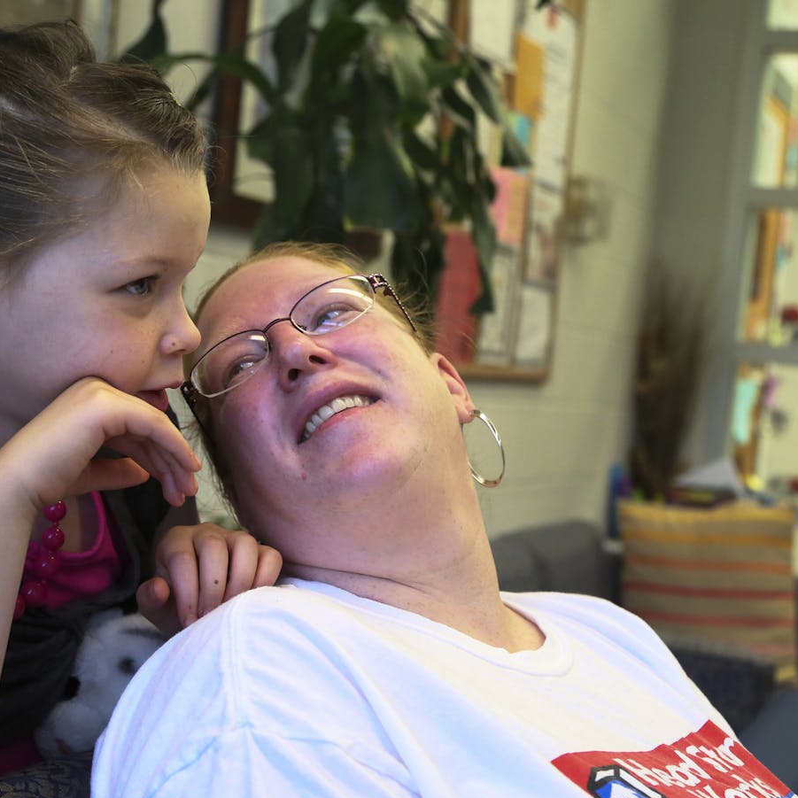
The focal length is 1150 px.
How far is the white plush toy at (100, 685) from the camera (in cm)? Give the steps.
Opposite edges: (140, 613), (44, 756)
Physical size ≈ 18.0 cm
Apparent size = √((140 - 44)² + (756 - 613)²) = 172 px
Depth = focal length · physical size / apparent size = 1150 · 18.0 / 172 = 120.3 cm
